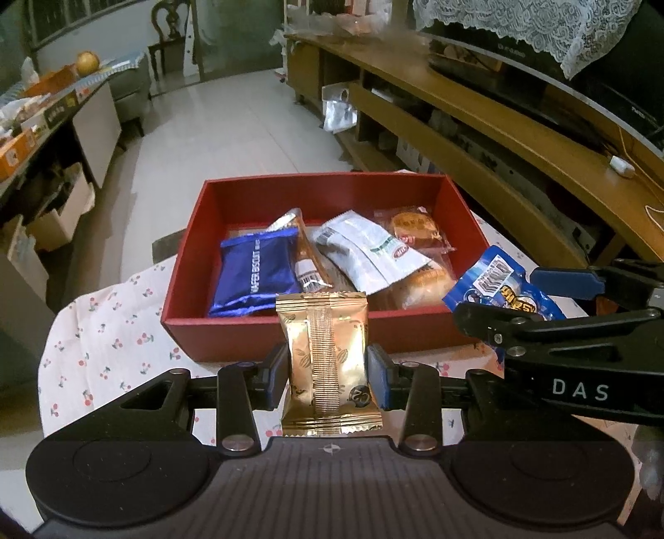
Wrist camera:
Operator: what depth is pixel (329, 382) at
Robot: Looks like 14.4 cm.
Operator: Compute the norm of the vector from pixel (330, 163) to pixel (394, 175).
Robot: I'd say 73.7 cm.
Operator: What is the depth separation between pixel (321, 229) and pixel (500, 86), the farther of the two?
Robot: Pixel (500, 86) is farther by 17.4 cm.
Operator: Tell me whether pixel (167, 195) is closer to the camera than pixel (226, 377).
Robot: No.
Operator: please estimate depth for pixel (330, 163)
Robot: About 101.4 cm.
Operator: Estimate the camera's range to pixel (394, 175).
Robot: Depth: 33.4 cm.
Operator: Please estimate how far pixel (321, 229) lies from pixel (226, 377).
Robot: Somewhere around 25.9 cm.
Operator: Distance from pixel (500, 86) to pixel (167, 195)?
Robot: My estimate is 101.1 cm.
